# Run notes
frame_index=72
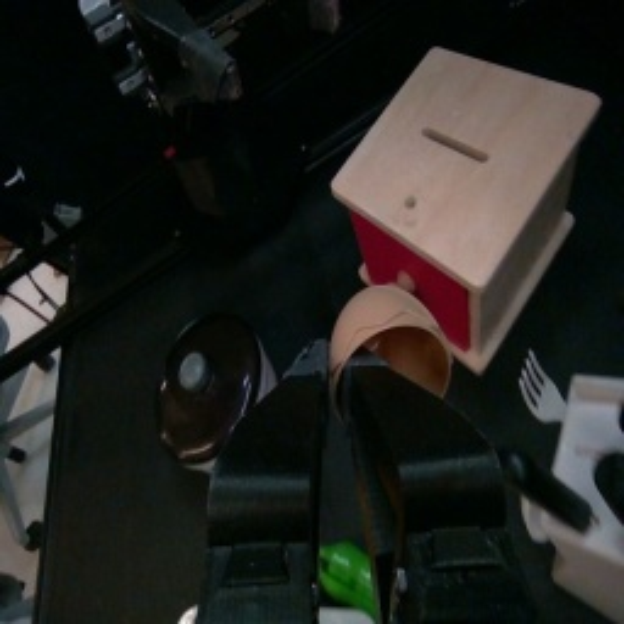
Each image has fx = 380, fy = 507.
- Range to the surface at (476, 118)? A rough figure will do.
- ~324 mm
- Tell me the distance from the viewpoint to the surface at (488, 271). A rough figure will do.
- ~262 mm
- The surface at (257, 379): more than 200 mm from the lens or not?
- yes
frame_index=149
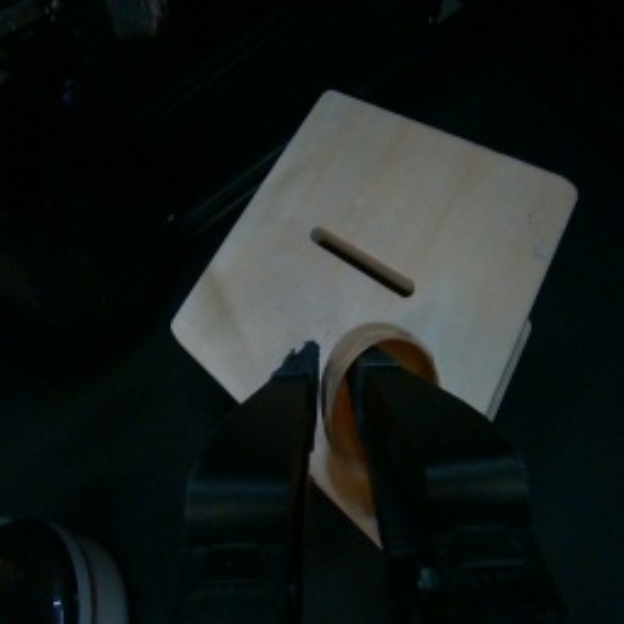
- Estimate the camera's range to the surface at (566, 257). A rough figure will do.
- ~294 mm
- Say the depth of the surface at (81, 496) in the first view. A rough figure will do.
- ~447 mm
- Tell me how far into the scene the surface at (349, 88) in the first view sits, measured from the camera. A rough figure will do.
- ~574 mm
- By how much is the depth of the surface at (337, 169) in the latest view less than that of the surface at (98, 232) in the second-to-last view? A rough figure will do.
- 432 mm
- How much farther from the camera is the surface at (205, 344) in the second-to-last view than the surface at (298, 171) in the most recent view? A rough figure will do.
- 140 mm
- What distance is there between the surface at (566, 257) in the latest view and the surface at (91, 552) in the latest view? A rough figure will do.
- ~381 mm
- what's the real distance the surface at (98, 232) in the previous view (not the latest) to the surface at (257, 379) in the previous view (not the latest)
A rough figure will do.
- ~471 mm
